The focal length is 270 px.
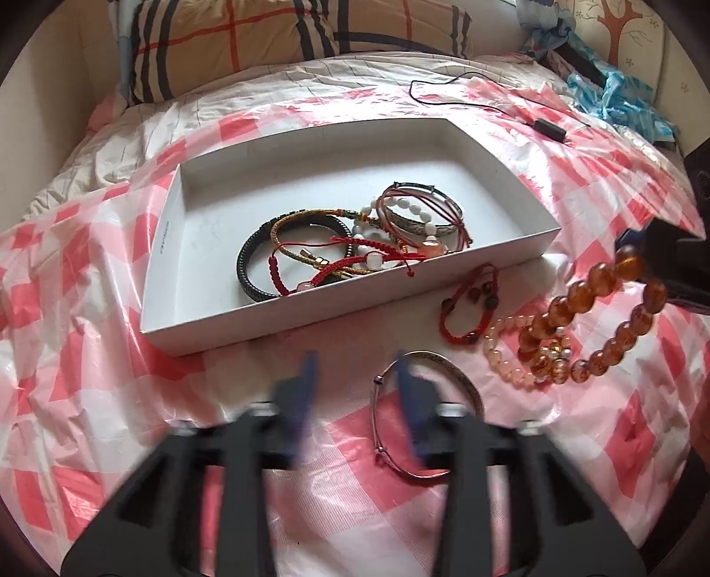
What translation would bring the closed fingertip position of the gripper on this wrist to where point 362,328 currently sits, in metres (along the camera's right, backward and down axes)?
(0.005, -0.023, -0.013)

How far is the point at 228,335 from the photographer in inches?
5.38

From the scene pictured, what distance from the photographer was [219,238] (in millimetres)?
193

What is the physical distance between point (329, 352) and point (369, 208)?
0.362ft

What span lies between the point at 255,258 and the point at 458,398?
0.506 ft

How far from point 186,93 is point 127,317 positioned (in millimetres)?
768

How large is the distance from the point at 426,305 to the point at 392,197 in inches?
3.37

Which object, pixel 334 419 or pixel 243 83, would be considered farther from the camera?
pixel 243 83

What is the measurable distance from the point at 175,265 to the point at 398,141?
246 mm

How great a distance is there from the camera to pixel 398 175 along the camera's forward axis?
23.5cm

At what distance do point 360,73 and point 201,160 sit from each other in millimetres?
534

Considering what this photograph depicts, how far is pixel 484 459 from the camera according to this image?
0.180 ft

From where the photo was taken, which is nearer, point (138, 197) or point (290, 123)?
point (138, 197)

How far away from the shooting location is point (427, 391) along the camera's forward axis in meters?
0.091

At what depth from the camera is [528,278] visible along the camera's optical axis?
0.569ft

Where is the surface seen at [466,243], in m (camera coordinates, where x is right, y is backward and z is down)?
(0.080, -0.179, -0.032)

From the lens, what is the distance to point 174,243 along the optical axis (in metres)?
0.179

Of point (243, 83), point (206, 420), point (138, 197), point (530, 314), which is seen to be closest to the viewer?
point (206, 420)

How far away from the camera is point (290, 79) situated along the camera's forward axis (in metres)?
0.505

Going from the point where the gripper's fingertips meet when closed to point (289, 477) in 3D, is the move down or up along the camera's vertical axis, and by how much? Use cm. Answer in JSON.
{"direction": "down", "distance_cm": 4.8}

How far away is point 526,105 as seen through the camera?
43.2 cm

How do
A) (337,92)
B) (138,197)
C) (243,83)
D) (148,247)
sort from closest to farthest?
(148,247), (138,197), (337,92), (243,83)

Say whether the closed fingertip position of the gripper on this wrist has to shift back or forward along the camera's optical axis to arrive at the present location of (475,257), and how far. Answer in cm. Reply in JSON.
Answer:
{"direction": "forward", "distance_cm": 2.2}

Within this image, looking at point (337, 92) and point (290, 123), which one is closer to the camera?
point (290, 123)

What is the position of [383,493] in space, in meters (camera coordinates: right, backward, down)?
(0.013, -0.091, 0.086)

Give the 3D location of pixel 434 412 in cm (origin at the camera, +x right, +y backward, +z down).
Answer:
(2.6, -7.9, 4.0)

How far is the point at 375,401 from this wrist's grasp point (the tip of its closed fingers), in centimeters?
2.5
